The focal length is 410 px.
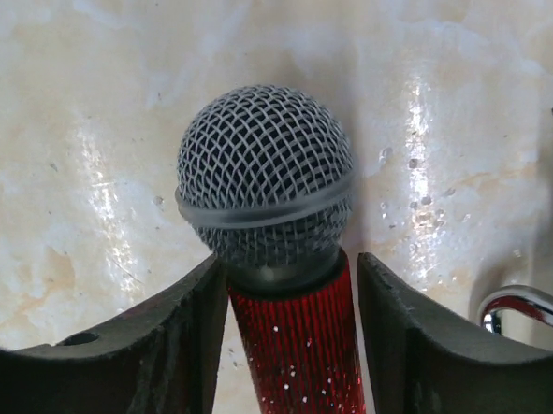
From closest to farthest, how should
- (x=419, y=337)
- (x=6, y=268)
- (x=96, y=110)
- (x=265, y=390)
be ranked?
(x=419, y=337), (x=265, y=390), (x=96, y=110), (x=6, y=268)

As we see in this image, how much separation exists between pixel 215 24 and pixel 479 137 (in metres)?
0.10

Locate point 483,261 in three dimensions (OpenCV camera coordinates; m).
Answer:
(0.085, 0.022, 0.160)

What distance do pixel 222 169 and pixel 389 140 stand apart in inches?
2.83

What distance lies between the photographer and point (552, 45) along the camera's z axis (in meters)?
0.13

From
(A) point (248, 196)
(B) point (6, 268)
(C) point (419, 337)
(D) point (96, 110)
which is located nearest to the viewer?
(C) point (419, 337)

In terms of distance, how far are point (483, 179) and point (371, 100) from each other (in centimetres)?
5.3

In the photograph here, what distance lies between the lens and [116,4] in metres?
0.14

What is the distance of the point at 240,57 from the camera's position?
146 mm

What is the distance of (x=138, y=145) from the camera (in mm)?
160

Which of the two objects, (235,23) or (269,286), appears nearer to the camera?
(269,286)

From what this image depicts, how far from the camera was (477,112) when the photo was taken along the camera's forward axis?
0.14m

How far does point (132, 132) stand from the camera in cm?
15.9

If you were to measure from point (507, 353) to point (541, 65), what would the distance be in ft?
0.39

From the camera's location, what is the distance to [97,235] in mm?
174

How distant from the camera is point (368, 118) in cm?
14.8

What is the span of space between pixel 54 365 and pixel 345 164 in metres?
0.09

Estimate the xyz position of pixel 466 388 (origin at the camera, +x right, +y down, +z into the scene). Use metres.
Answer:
(0.024, 0.023, 0.049)

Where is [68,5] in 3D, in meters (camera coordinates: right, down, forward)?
(-0.073, -0.072, 0.147)

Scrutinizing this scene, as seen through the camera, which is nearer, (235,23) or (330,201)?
(330,201)

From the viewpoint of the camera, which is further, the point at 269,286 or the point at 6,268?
the point at 6,268

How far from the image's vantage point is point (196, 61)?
0.486ft

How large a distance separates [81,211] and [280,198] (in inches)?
4.12
